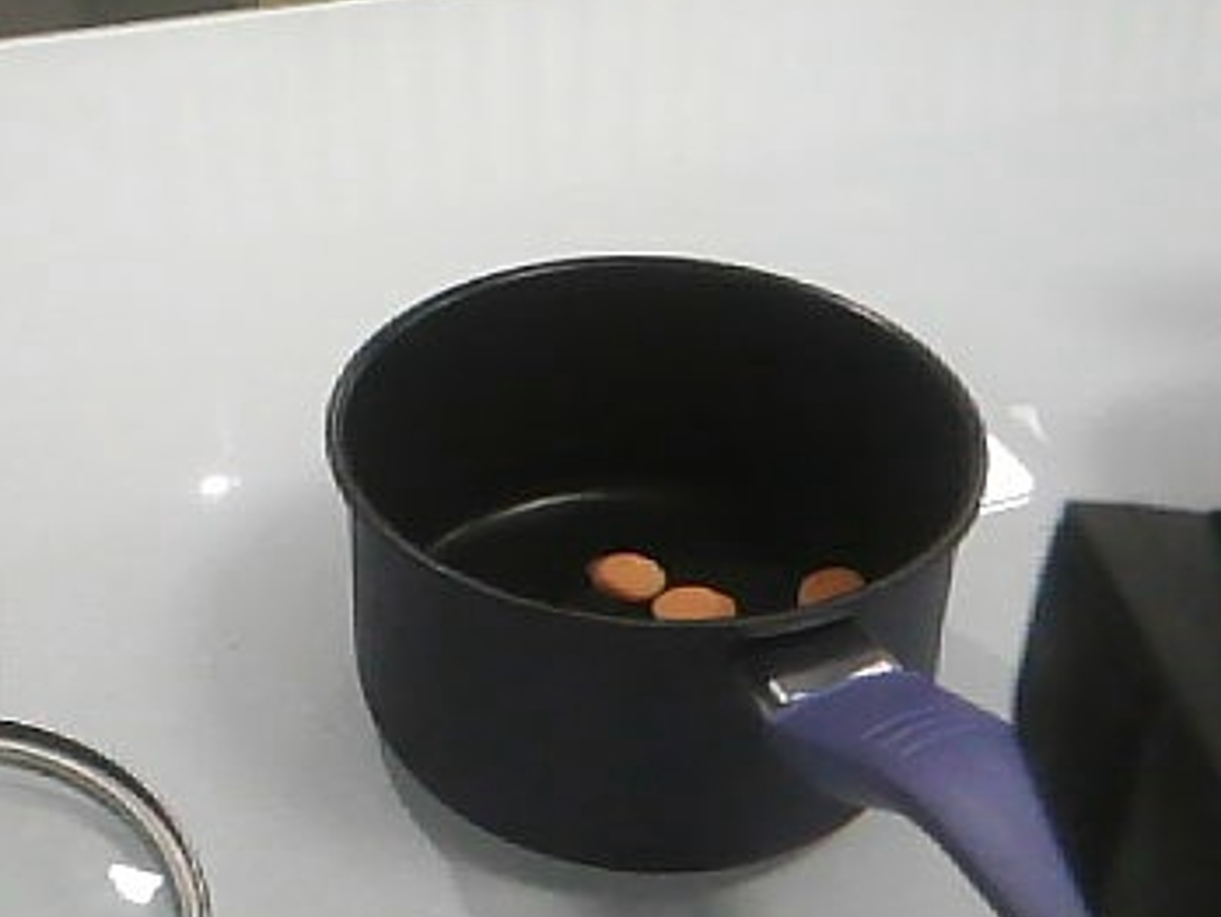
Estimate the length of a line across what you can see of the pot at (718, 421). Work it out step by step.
True size ≈ 16.2 cm
Edge pixels: (675, 869), (856, 306)
Apparent size = √((856 − 675)² + (869 − 306)²) = 591 px
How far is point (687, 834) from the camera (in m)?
0.41
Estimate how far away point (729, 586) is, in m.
0.52
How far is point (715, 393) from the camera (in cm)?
52.3
